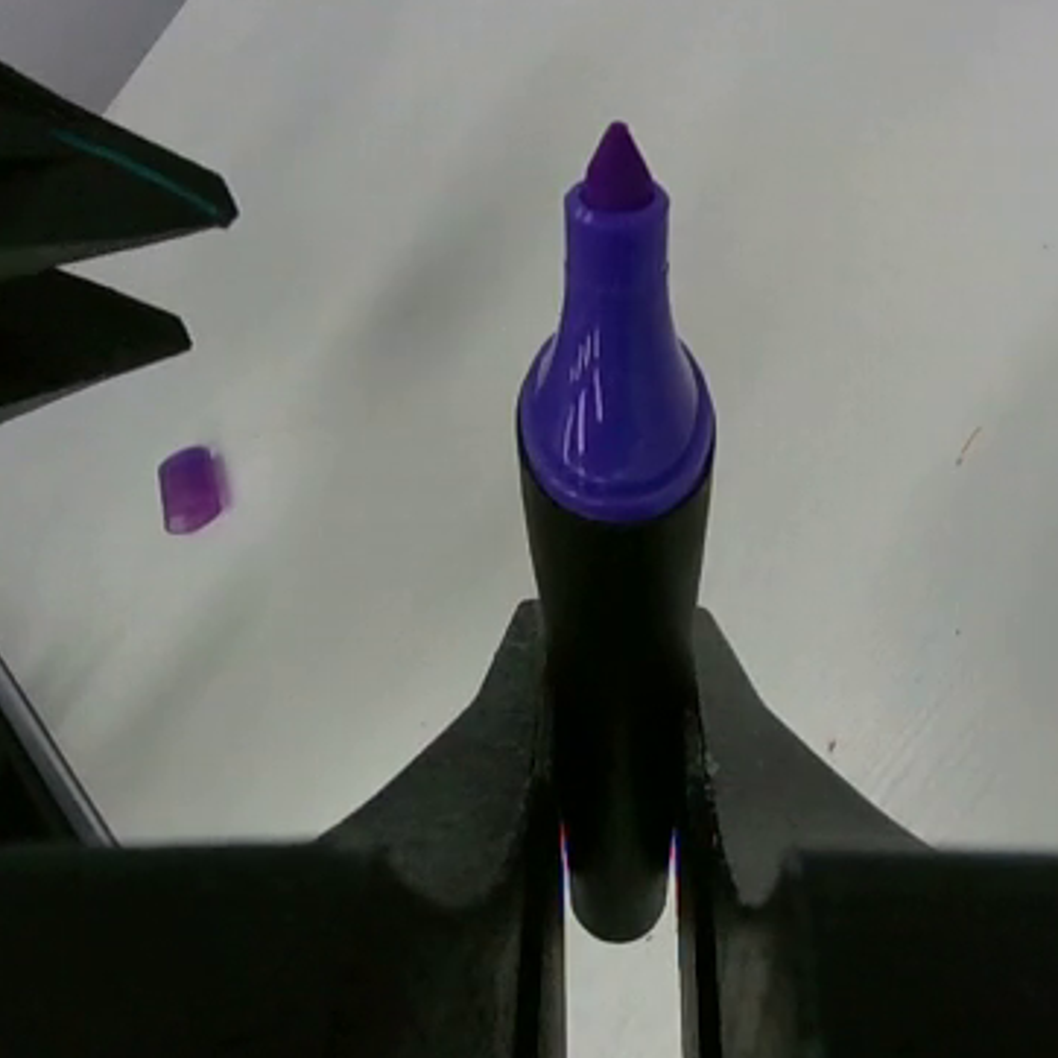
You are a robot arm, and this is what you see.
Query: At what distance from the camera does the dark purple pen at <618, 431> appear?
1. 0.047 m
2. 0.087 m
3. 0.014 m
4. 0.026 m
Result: 2
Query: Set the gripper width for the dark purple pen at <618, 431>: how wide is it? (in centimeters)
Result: 1.5 cm
